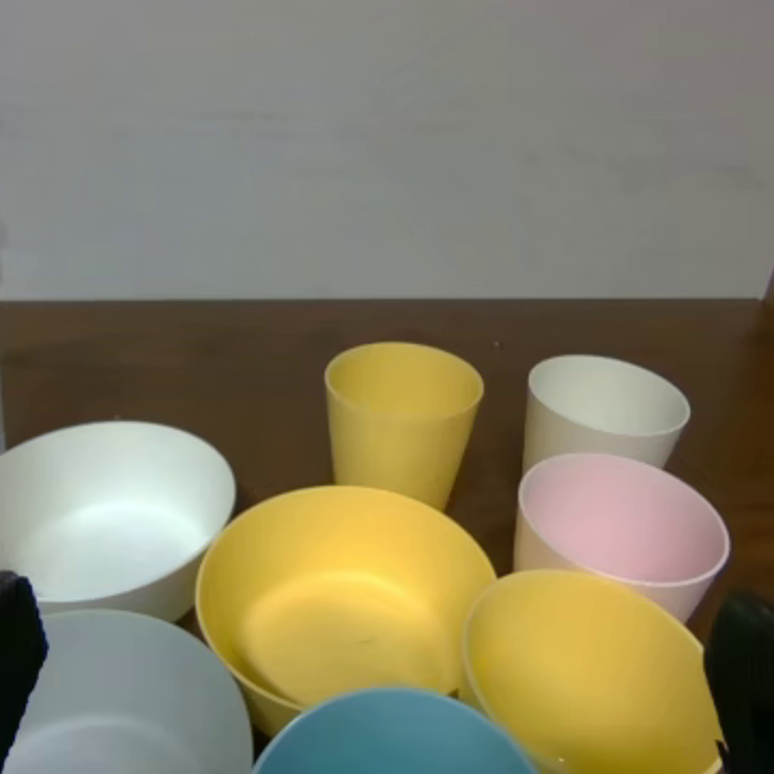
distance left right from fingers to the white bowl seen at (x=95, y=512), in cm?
13.9 left

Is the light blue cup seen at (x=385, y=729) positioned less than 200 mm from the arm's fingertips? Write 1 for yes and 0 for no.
1

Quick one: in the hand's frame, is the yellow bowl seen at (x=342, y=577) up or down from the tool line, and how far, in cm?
15.1 down

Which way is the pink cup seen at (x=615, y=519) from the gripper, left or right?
right

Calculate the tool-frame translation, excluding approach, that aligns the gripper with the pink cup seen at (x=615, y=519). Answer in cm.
11.0 right / 11.0 down

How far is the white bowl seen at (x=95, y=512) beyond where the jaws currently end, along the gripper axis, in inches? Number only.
8.8

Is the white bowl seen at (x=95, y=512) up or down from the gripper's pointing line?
down

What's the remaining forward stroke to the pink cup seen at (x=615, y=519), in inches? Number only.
7.2

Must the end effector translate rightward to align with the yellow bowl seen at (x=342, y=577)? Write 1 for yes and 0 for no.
0

